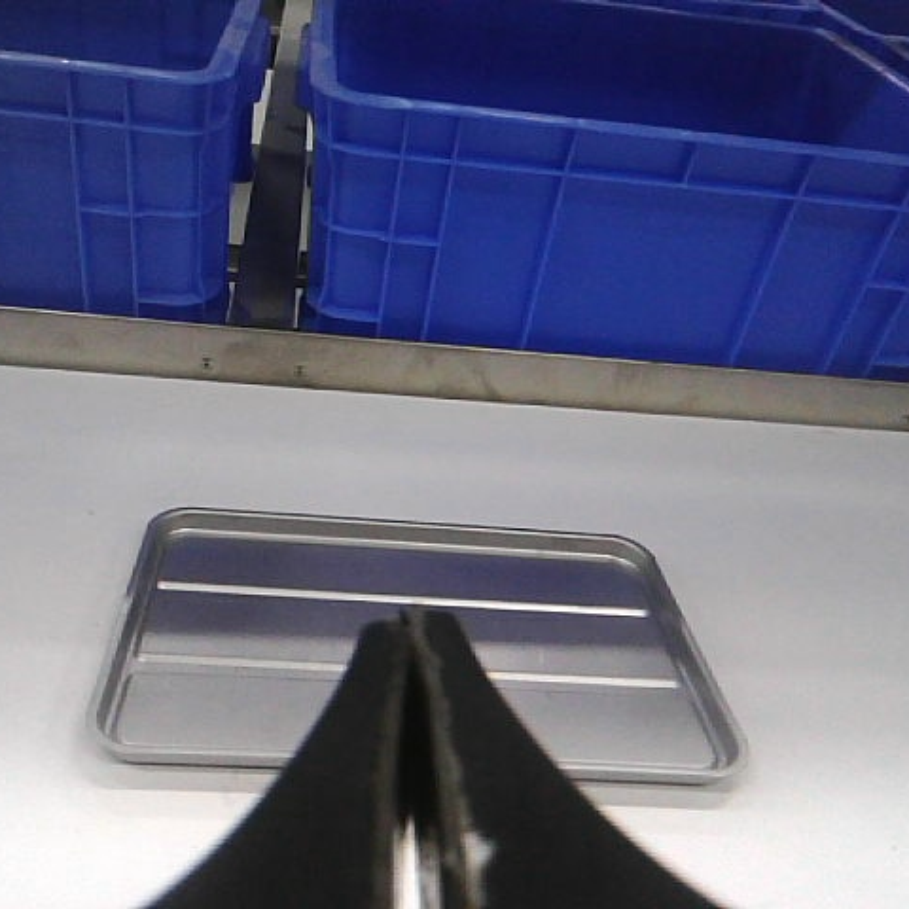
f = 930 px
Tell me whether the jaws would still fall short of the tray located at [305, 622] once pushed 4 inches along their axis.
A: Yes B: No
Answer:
A: Yes
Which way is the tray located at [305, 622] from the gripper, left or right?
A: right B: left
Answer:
B: left
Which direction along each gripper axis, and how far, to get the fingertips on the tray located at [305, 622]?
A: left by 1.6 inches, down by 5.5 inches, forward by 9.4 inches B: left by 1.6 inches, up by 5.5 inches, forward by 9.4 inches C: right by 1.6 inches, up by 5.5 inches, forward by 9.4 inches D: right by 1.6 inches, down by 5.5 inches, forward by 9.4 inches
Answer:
A: left by 1.6 inches, down by 5.5 inches, forward by 9.4 inches
